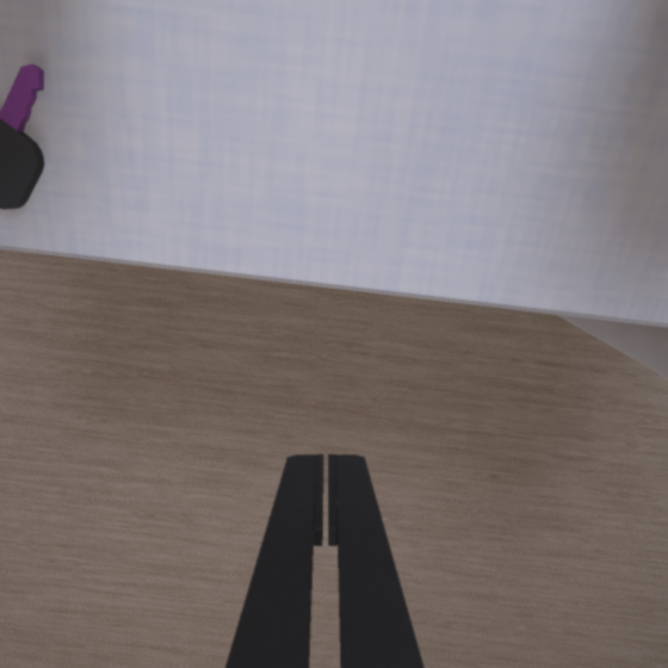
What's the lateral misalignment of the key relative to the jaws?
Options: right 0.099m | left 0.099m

left 0.099m

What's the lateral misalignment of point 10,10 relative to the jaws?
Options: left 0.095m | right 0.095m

left 0.095m

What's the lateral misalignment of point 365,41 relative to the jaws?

right 0.012m

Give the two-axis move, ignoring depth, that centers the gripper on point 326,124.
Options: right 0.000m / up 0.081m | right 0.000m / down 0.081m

right 0.000m / up 0.081m

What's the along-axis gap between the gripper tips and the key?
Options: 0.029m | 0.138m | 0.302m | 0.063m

0.063m

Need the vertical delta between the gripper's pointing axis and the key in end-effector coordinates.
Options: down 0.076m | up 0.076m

up 0.076m

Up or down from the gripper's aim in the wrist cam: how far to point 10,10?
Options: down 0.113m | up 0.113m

up 0.113m

